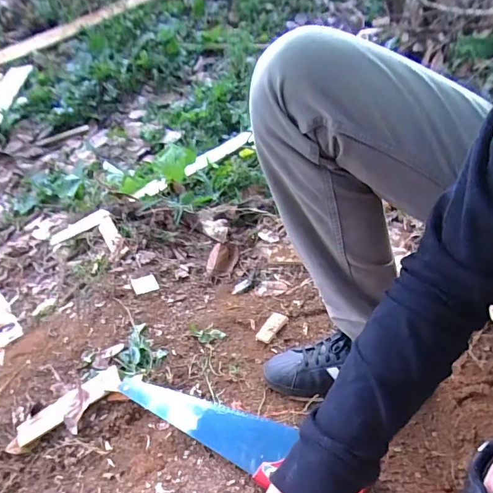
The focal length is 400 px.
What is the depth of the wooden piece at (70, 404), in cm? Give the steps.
Endpoints: (10, 453), (120, 377)
Physical size ≈ 25.2 cm
Size in the image = √((120 - 10)² + (453 - 377)²) = 134 px
Distance = focal length × physical size / size in the image = 400 × 25.2 / 134 = 75.2 cm
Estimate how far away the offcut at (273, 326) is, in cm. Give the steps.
Endpoints: (283, 314), (259, 341)
Physical size ≈ 7.3 cm
Size in the image = √((283 - 259)² + (341 - 314)²) = 36 px
Distance = focal length × physical size / size in the image = 400 × 7.3 / 36 = 81.1 cm
